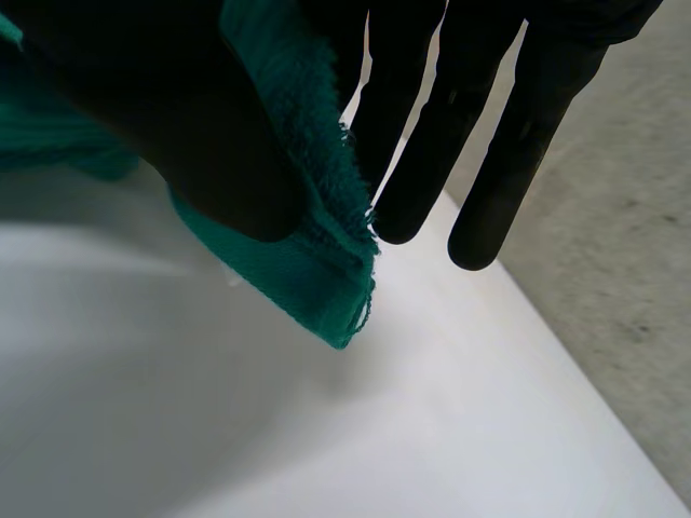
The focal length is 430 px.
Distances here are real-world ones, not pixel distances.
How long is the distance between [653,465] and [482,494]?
14.78 inches

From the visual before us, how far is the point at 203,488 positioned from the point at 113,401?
31 millimetres

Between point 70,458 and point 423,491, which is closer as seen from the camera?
point 70,458

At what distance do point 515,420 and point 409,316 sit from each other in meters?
0.093

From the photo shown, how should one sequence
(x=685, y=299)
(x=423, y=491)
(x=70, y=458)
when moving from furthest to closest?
(x=685, y=299) → (x=423, y=491) → (x=70, y=458)

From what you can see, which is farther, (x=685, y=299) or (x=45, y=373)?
(x=685, y=299)

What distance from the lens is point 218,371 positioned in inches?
5.23

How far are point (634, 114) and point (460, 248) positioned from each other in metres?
0.464

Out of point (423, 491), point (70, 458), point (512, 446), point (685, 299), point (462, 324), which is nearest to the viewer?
point (70, 458)

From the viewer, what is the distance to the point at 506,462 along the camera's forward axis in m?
0.216

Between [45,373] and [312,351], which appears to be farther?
[312,351]

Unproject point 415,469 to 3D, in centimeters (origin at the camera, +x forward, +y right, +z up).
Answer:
(16.4, 2.8, -8.3)

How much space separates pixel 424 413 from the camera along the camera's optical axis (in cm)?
19.3

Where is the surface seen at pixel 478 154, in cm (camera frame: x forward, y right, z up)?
(57.2, 18.5, 13.6)

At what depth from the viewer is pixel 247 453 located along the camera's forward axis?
121 millimetres

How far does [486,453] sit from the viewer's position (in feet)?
0.680

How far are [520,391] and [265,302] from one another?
0.701 ft

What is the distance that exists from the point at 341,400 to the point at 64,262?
4.10 inches

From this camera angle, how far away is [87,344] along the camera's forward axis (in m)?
0.111

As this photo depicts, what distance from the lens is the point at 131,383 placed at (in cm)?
11.2

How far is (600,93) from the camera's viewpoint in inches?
19.23

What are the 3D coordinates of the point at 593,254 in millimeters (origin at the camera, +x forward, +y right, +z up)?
(483, 288, 2)

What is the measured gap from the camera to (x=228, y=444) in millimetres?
119
